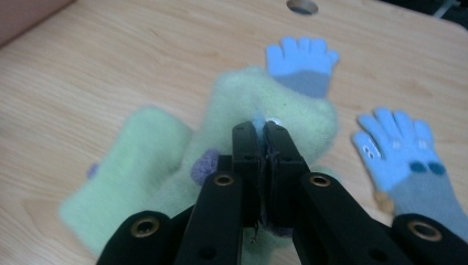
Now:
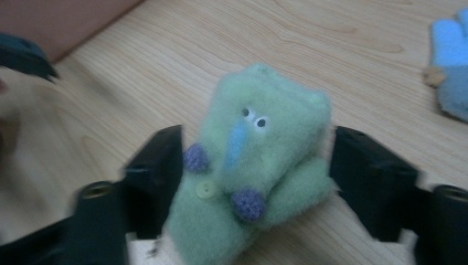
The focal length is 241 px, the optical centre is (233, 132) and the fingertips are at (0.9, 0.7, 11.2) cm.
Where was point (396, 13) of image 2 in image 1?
[244, 40]
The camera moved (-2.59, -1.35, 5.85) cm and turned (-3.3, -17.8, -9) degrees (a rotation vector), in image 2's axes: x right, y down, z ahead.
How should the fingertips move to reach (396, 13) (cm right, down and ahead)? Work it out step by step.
In image 1: (244, 40)
Lens distortion: small
With the camera's turn undone = (244, 40) rotated by (3.3, 17.8, 9) degrees = (341, 25)
Parallax in x = 341 - 396 = -55 px
Pixels from centre = 341 - 233 = 108 px
Depth = (focal length * move right - pixels from centre * move ahead) / parallax = (241 * (-2.59) - 108 * 5.85) / (-55) = (-624.19 - 631.8) / (-55) = -1255.99 / (-55) = 22.8 cm
Right of the camera: about 15.6 cm
Down from the camera: about -11.4 cm
From the fingertips = (right, down, depth) - fingertips = (15.6, -11.4, 22.8) - (0.9, 0.7, 11.2) = (14.7, -12.1, 11.6) cm
Would the fingertips close on that exact spot? no
